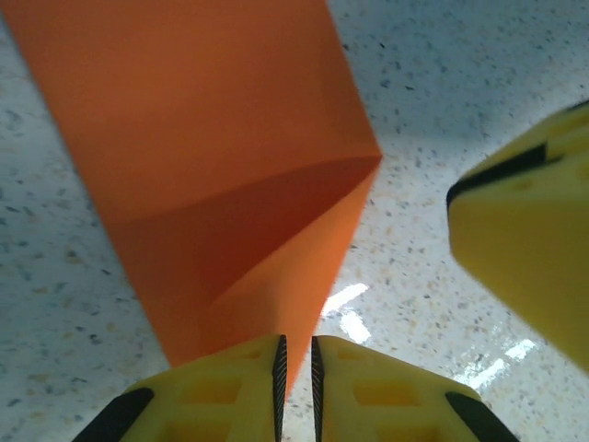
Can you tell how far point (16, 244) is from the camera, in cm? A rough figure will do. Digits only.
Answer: 10
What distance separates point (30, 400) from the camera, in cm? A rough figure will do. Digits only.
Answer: 10
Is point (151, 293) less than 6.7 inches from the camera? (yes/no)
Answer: yes
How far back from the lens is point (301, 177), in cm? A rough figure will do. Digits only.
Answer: 13
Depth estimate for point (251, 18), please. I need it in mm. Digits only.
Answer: 119
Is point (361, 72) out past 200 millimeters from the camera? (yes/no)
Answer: no
